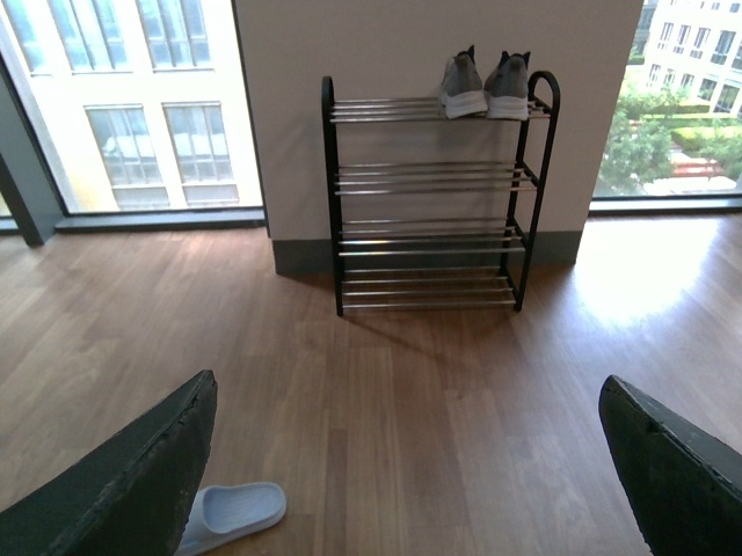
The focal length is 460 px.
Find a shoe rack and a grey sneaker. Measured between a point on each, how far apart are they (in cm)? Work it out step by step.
Shoe rack: pixel (488, 261), depth ≈ 134.4 cm
Grey sneaker: pixel (462, 97), depth ≈ 91.7 cm
Offset in the image plane ≈ 34.5 cm
Depth offset = 134.4 − 91.7 = 42.7 cm
Straight-line distance = √(offset in the image plane² + depth offset²) = √(34.5² + 42.7²) = 54.9 cm
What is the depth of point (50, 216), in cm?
154.8
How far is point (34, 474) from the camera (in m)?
0.791
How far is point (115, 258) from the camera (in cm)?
142.5
